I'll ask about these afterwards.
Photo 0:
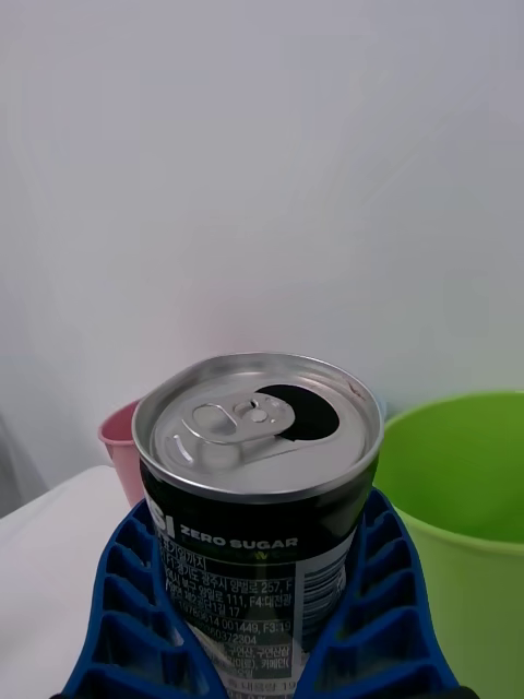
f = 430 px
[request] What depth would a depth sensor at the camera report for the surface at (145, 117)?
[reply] The depth is 0.478 m.
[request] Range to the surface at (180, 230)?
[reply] Roughly 0.508 m from the viewpoint.
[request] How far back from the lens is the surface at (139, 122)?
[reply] The surface at (139, 122) sits about 0.488 m away.
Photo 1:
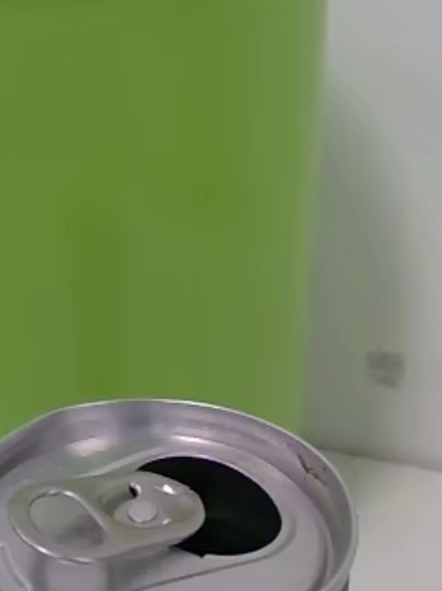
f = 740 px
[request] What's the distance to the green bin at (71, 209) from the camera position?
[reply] 0.185 m, roughly.
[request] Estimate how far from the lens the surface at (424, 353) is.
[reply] Depth: 0.342 m.
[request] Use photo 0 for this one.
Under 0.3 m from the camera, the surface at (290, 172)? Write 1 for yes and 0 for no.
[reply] 0
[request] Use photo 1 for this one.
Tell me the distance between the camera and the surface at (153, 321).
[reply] Depth: 0.202 m.
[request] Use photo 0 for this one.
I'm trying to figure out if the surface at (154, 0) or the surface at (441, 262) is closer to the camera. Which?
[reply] The surface at (441, 262) is in front.
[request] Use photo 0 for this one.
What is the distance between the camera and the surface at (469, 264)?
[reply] Roughly 0.317 m from the viewpoint.
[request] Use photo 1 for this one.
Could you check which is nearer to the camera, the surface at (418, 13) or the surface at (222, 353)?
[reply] The surface at (222, 353), it seems.
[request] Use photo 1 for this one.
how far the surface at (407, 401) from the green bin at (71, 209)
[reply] That's roughly 0.221 m.
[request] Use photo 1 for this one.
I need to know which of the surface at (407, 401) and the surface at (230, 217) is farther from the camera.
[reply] The surface at (407, 401) is further.
